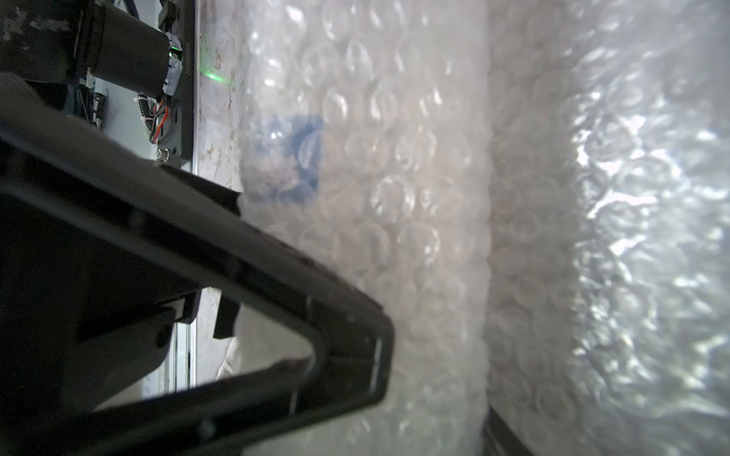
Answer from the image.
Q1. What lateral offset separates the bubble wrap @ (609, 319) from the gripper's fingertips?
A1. 2.9 inches right, approximately.

